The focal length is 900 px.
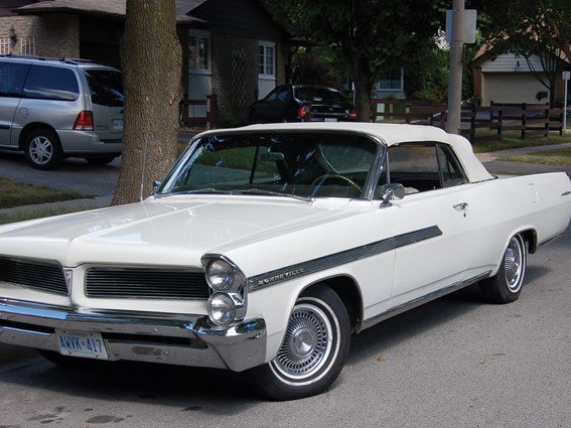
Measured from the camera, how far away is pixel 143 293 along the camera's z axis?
4842 mm

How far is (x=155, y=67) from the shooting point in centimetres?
933

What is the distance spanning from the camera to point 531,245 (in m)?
8.00

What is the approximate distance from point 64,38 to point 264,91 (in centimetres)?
978

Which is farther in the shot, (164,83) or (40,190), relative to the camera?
(40,190)

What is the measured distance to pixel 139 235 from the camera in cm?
510

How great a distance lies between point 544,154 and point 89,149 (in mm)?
12425

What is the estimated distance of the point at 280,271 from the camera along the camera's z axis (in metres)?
4.82

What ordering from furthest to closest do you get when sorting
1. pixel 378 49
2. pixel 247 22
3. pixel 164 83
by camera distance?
1. pixel 247 22
2. pixel 378 49
3. pixel 164 83

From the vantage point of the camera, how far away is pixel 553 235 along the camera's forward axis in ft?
27.3

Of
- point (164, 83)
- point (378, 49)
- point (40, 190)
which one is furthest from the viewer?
point (378, 49)

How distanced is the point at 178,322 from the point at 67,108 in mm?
11446

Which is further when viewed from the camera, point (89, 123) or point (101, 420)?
point (89, 123)

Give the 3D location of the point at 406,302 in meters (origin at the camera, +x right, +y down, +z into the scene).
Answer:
(0.81, 0.59, 6.01)

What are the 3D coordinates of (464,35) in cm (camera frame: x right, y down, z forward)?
(278, -277, 1401)

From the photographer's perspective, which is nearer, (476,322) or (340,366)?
(340,366)

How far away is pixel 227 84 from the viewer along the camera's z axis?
30.8m

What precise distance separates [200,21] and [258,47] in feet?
20.3

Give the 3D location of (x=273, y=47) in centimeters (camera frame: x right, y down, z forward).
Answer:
(-45, -617, 3362)

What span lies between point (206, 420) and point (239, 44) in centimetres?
2725

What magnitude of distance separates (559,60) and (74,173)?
37.8 metres

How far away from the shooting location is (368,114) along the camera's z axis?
72.8 feet

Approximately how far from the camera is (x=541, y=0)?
39.8m
